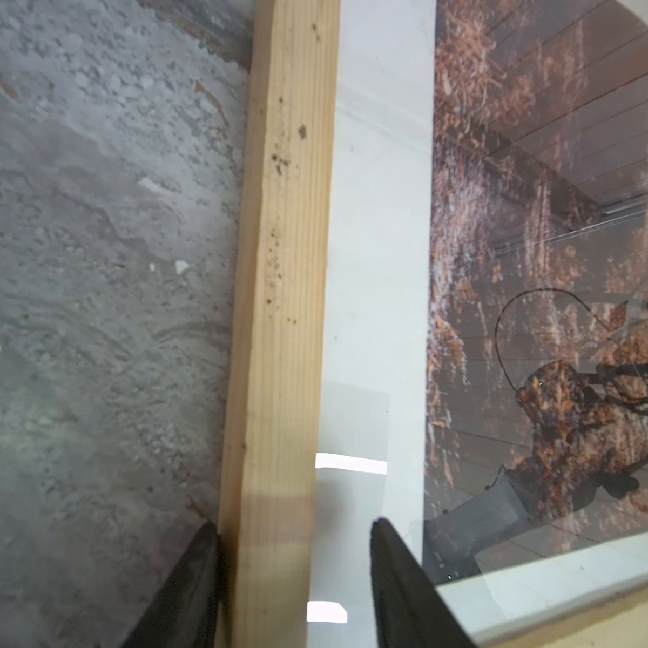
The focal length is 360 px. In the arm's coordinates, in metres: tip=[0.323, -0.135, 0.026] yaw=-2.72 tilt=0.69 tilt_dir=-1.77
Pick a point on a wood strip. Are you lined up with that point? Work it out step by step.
Wood strip: at (265, 525)
Going straight down, the gripper lands at: (293, 545)
Gap right in the image ≈ -0.008 m
Gap up in the image ≈ 0.008 m
Image right, in the arm's axes = (cos(yaw), sin(yaw)) = (cos(-2.72), sin(-2.72)) = (-0.912, -0.409)
Image up, in the arm's axes = (-sin(yaw), cos(yaw)) = (0.409, -0.912)
Move = gap right × image right + gap up × image up = -0.008 × (-0.912, -0.409) + 0.008 × (0.409, -0.912) = (0.011, -0.004) m
Target = tip + move = (0.323, -0.135) + (0.011, -0.004) = (0.334, -0.139) m
Distance to move = √(0.011² + (-0.004)²) = 0.012 m
Lined up (within 0.02 m)? 0.012 < 0.02, so yes
